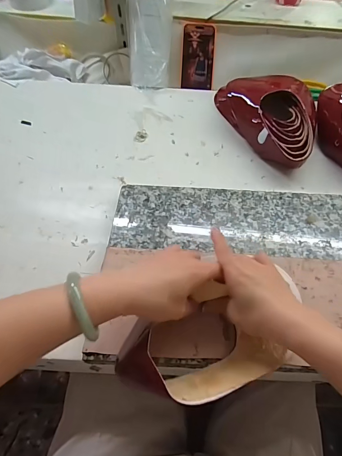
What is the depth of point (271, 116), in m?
0.553
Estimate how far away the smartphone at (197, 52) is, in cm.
74.2
